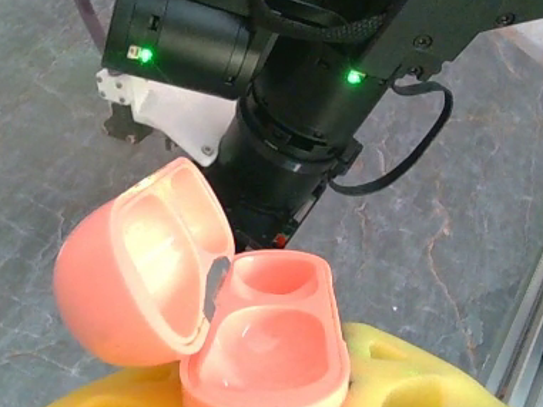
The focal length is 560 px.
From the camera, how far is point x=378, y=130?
~511 mm
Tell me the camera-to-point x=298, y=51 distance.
~228 mm
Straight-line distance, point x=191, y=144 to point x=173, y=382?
~225 mm
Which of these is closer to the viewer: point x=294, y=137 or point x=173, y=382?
Point x=173, y=382
